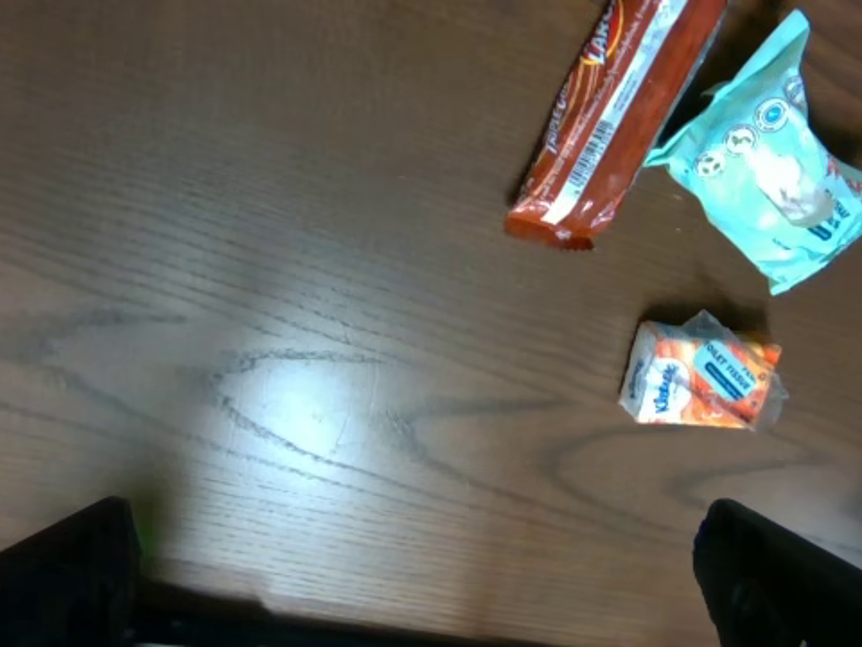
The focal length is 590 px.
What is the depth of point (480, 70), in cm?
26.9
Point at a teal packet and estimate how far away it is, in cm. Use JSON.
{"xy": [792, 203], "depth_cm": 26.8}
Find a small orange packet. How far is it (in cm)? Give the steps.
Pixel: (701, 380)
Edges: (629, 364), (776, 373)
Span in pixels = sqrt((776 - 629)**2 + (373 - 364)**2) = 147 px
Actual span ~ 7.9 cm
Depth = focal length * actual span / span in pixels = 590 * 7.9 / 147 = 31.7 cm
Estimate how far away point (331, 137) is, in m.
0.273
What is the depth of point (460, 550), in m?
0.383
